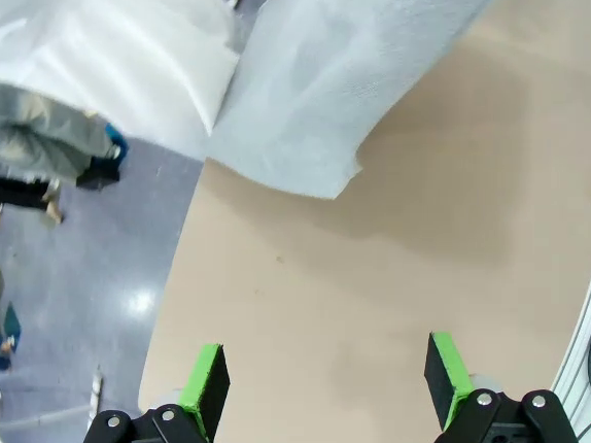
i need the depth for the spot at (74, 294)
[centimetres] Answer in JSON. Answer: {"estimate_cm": 199.6}
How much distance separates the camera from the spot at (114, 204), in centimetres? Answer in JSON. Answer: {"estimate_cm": 191.7}
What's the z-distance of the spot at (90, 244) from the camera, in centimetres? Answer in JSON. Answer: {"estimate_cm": 197.2}
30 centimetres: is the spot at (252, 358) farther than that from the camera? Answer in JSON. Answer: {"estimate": true}
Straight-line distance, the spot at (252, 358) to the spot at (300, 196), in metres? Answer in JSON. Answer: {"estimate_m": 0.245}
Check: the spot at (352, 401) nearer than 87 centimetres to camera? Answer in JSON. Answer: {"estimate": true}
